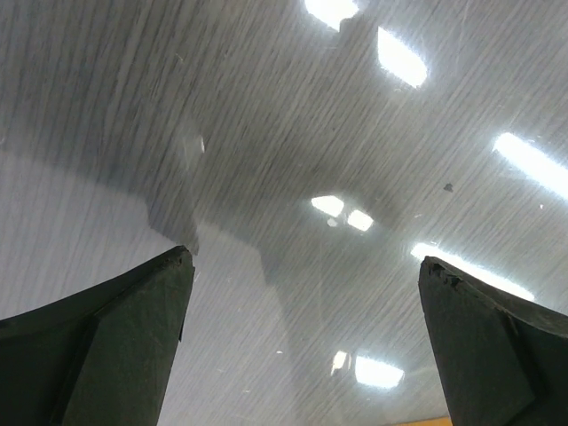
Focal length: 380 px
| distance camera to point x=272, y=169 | 0.15 m |
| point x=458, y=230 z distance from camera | 0.17 m |
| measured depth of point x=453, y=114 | 0.14 m |
